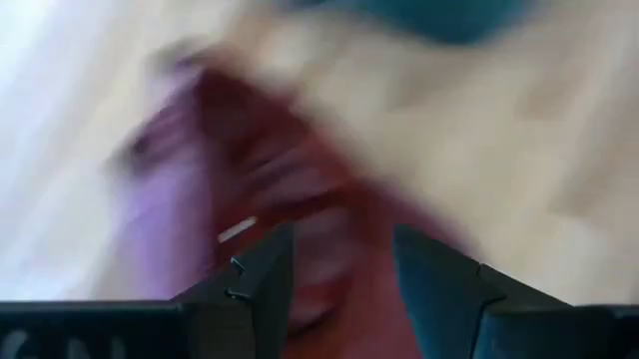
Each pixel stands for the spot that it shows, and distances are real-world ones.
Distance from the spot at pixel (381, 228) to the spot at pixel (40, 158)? About 27.4 centimetres.
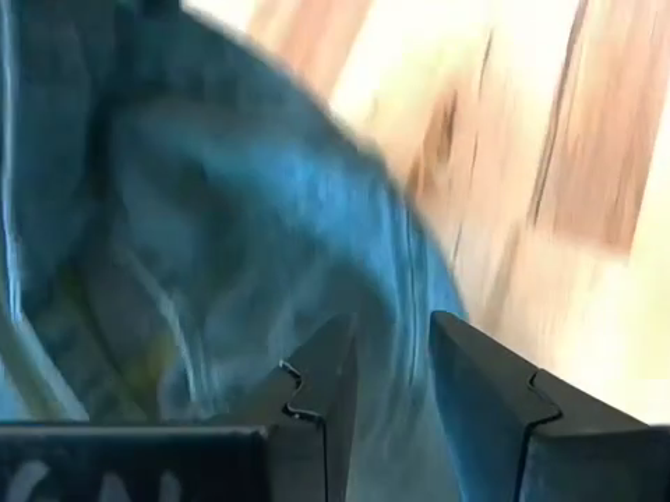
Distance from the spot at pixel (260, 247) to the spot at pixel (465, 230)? About 7.8 centimetres.
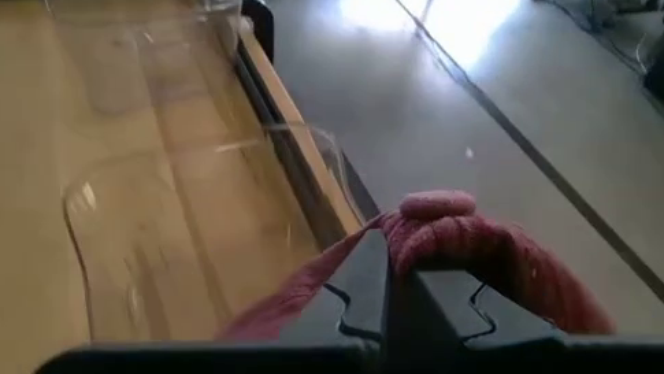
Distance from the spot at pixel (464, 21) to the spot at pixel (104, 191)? About 257.1 centimetres.
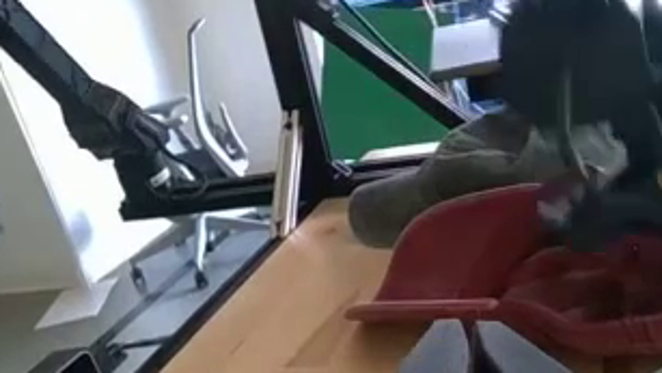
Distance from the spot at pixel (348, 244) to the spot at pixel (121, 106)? About 38.8 centimetres.
